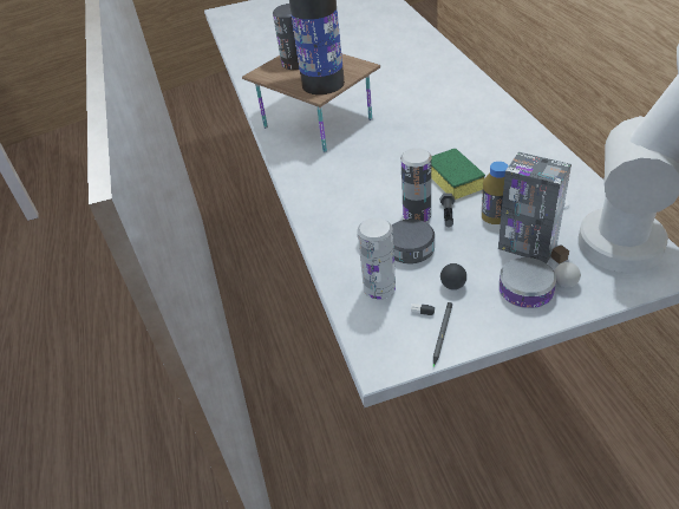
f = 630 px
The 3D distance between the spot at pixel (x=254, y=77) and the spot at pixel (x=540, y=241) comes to 703 mm.
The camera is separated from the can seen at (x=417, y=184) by 1079 mm.
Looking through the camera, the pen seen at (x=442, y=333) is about 942 mm away.
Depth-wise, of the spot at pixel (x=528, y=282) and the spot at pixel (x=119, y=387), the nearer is the spot at pixel (x=528, y=282).
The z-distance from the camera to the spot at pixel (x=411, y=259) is 1057 mm.
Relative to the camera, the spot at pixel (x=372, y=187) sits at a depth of 1237 mm.
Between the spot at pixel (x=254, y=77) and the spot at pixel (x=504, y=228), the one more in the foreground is the spot at pixel (x=504, y=228).
